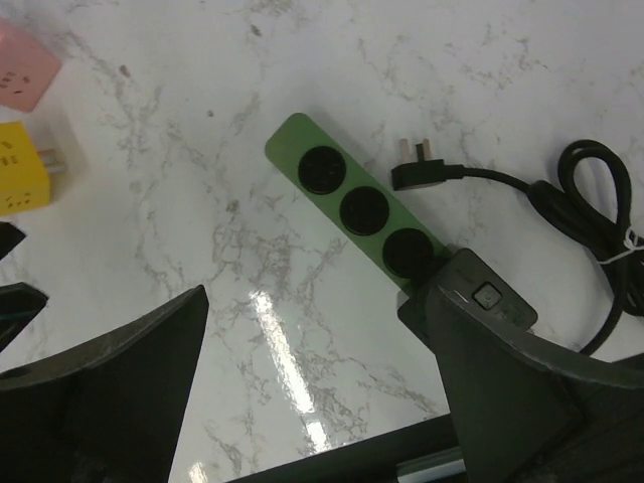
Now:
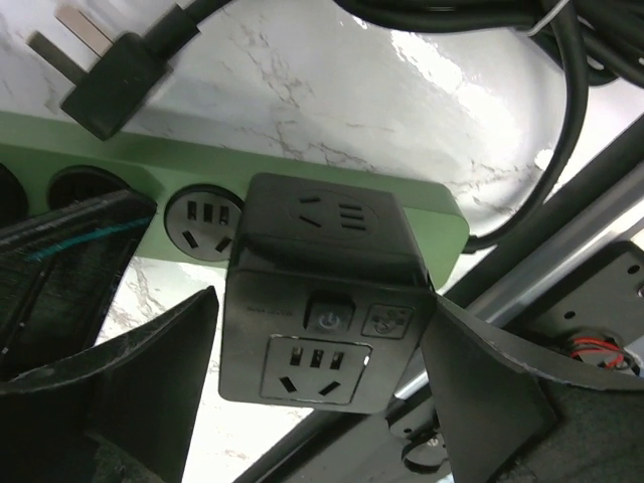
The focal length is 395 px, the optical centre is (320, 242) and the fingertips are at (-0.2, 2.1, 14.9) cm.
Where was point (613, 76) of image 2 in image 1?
[639, 314]
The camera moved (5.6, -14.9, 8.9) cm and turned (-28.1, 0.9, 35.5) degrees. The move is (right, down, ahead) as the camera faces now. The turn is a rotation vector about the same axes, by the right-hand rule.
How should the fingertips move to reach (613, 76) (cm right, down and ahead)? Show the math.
In image 1: (639, 314)
Lens distortion: small
With the camera's turn undone = (639, 314) rotated by (28.1, -0.9, -35.5) degrees = (596, -107)
Parallax in y = -107 - 76 = -183 px
Pixels from centre = -107 - 242 = -349 px
Depth = (focal length * move down - pixels from centre * move ahead) / parallax = (395 * (-14.9) - (-349) * 8.9) / (-183) = (-5885.5 - (-3106.1)) / (-183) = -2779.4 / (-183) = 15.2 cm
Right of the camera ~ 11.4 cm
Down from the camera ~ -6.5 cm
From the fingertips = (right, down, depth) - fingertips = (11.4, -6.5, 15.2) - (-0.2, 2.1, 14.9) = (11.6, -8.6, 0.3) cm
Would closing now pinch that exact spot? no
